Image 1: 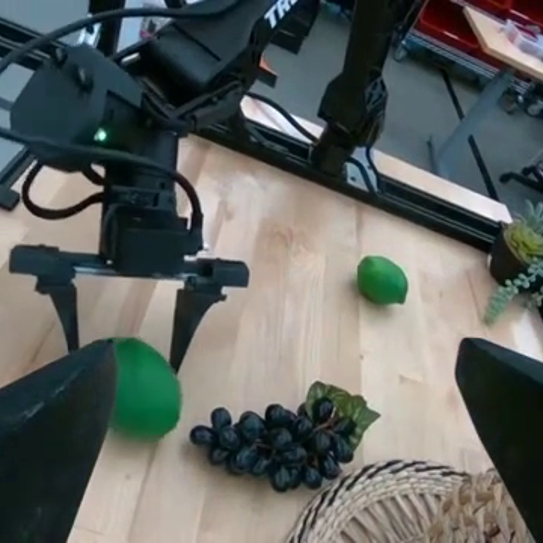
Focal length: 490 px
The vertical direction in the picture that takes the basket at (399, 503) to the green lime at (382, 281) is up.
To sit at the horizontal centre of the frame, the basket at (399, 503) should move left.
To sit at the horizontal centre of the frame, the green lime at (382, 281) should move left.
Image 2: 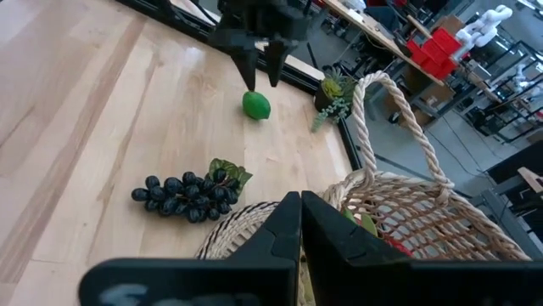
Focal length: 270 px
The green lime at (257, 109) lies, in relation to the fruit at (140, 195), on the right side of it in the image.
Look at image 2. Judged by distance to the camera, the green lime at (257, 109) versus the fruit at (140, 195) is farther.
